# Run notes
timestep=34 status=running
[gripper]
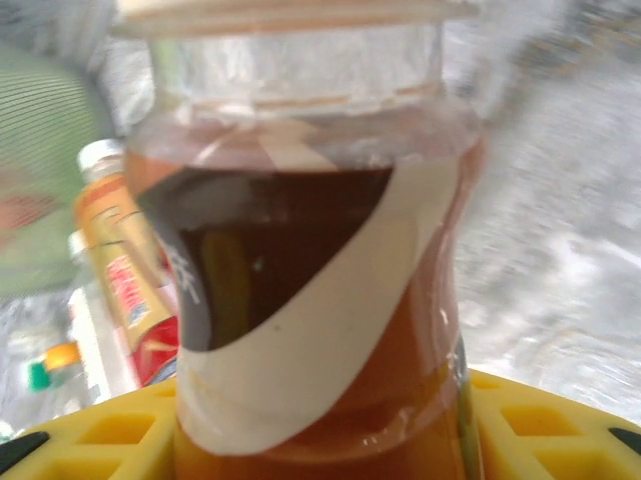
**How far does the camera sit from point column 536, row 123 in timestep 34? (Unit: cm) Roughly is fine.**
approx. 15 cm

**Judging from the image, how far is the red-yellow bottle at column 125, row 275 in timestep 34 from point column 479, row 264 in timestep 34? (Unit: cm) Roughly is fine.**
approx. 18 cm

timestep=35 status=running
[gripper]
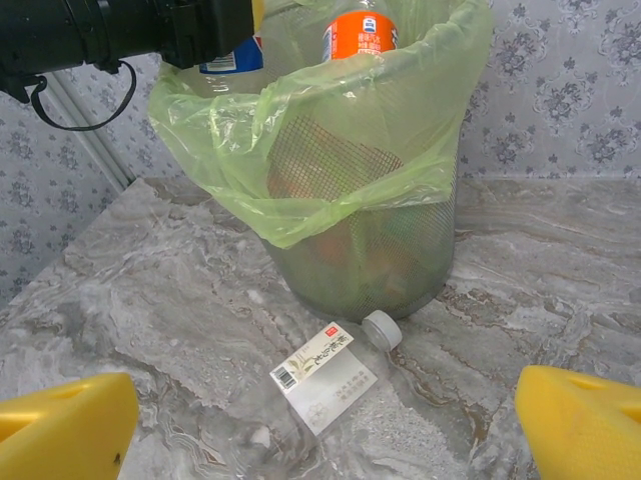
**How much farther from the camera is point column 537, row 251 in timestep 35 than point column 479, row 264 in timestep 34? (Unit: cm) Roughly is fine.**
28 cm

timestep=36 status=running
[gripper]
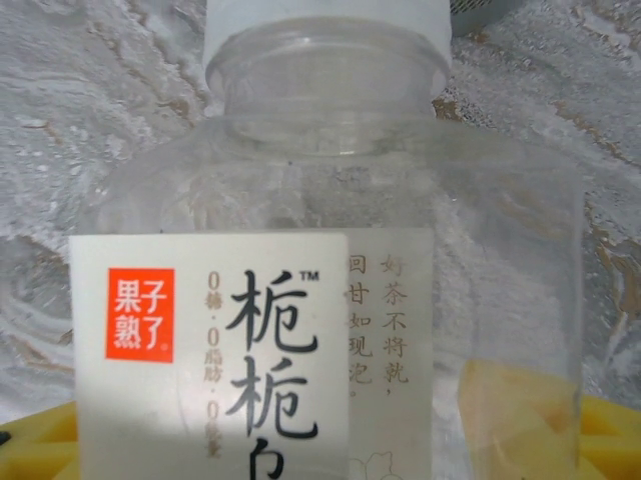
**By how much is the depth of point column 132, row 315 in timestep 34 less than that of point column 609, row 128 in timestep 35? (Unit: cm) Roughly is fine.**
28 cm

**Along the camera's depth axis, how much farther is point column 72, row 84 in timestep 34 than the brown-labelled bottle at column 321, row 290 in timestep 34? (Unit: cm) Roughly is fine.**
approx. 25 cm

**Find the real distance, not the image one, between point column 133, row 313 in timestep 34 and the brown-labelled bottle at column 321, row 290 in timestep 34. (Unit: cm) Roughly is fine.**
approx. 18 cm

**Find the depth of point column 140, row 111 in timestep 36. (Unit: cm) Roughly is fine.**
approx. 18 cm

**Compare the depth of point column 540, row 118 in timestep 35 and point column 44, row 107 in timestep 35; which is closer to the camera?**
point column 540, row 118 in timestep 35

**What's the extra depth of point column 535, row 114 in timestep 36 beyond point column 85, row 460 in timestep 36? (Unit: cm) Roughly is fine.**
approx. 12 cm

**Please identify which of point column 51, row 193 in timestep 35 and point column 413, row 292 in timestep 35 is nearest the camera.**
point column 413, row 292 in timestep 35

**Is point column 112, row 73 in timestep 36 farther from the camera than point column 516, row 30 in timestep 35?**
no

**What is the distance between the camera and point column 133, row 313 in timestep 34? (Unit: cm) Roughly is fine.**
approx. 20 cm

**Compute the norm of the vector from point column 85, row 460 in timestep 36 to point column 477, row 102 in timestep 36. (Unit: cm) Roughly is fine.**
approx. 18 cm

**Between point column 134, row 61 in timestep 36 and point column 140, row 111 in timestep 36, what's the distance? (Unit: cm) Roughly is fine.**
approx. 3 cm

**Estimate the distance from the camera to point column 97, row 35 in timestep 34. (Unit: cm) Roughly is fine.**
approx. 33 cm

